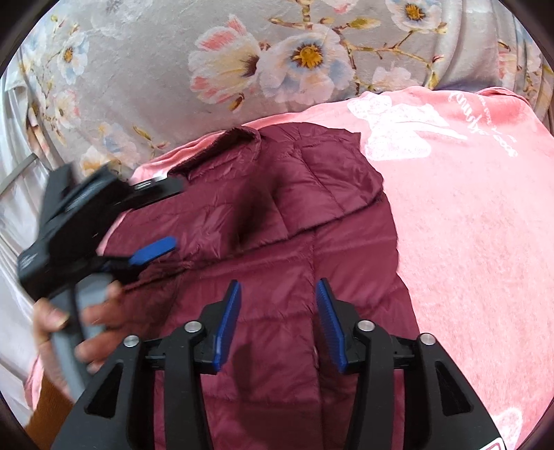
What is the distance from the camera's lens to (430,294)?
137 mm

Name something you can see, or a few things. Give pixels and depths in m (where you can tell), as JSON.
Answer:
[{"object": "grey floral bedspread", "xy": [208, 69], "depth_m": 0.335}, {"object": "pink blanket", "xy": [467, 225]}, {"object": "jacket", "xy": [277, 277], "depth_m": 0.195}]

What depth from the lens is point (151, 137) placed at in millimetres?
487

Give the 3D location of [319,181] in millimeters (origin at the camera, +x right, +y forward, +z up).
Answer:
(51, 256, 63)

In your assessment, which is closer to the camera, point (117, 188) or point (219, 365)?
point (219, 365)

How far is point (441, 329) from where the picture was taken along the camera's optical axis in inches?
4.52

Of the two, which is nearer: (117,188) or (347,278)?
(117,188)

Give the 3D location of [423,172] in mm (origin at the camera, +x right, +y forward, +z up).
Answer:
(188, 223, 77)

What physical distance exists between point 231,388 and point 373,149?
346 millimetres

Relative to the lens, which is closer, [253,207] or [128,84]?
[253,207]

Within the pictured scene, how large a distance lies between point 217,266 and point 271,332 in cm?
10.8

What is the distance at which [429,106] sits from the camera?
1.087 feet

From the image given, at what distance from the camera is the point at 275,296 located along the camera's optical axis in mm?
180

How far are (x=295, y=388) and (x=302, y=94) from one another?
1.733 ft

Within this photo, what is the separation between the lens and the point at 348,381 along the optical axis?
113 mm

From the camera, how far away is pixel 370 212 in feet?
0.676

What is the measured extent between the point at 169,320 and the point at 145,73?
0.504 meters

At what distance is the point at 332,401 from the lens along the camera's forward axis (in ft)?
0.349
